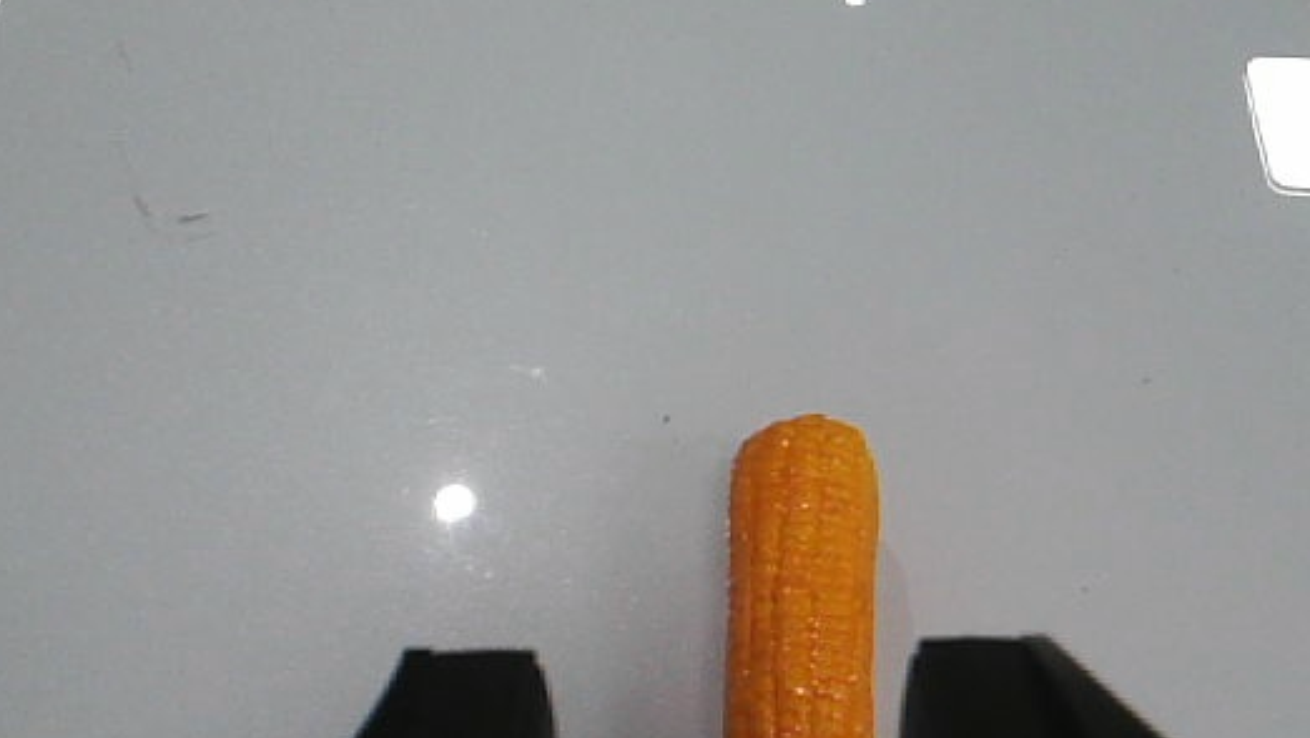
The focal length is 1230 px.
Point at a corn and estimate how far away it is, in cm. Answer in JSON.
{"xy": [796, 731], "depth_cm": 30.5}
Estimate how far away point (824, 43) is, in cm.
51.9
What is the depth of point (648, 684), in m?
0.357
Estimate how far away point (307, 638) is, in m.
0.367
